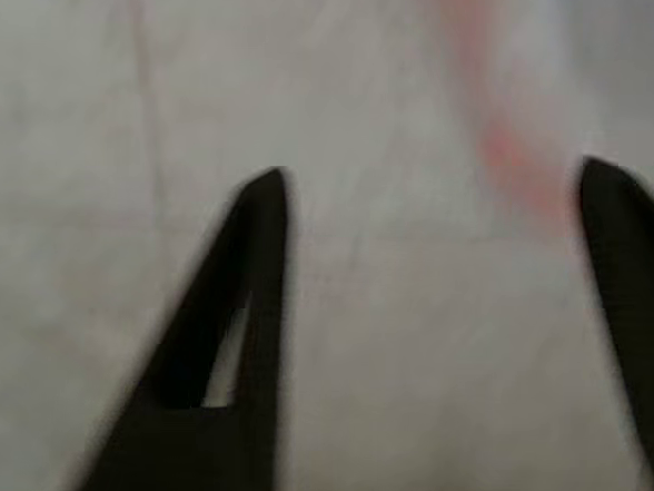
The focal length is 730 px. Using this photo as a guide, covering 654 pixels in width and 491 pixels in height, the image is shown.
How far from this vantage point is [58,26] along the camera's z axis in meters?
0.380

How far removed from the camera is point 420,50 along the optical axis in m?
0.361

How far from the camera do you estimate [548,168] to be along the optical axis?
0.382 m

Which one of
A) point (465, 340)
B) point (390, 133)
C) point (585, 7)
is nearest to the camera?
point (585, 7)

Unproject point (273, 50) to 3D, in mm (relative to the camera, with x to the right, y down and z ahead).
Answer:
(-27, -100, 371)

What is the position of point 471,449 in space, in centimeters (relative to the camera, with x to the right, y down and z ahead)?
(9.5, 13.4, 47.7)

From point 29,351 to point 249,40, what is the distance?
25.8 centimetres

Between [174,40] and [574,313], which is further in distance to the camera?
[574,313]

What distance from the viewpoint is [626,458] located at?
18.42 inches

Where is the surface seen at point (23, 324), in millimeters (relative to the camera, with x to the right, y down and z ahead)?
(-192, 50, 474)

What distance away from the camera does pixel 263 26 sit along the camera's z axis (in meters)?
0.366

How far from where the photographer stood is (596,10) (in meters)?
0.341

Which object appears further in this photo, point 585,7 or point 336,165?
point 336,165

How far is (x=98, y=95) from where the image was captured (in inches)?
15.56

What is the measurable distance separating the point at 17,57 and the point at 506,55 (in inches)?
10.12

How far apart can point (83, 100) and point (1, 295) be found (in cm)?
14.7

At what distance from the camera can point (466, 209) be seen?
398 millimetres

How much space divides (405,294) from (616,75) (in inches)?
6.61

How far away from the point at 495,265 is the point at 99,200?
23.1 cm

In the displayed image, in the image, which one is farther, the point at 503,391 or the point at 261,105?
the point at 503,391

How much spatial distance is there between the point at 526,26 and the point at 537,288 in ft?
0.497

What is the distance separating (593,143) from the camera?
0.372m

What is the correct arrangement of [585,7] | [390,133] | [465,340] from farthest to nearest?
[465,340] > [390,133] > [585,7]
